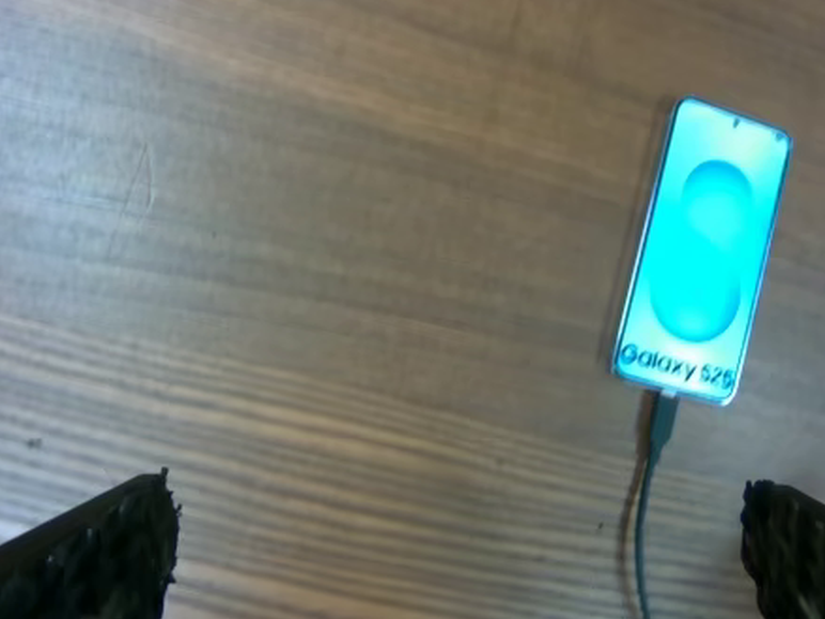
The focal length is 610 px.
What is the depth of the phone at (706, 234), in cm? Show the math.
True span: about 14.8 cm
Endpoints: (670, 392), (735, 114)
Span in pixels = sqrt((735 - 670)^2 + (392 - 114)^2) = 285 px
Distance = focal length * true span / span in pixels = 610 * 14.8 / 285 = 31.7 cm
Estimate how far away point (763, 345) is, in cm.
32.8
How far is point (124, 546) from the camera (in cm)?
8.3
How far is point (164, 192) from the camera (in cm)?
26.2
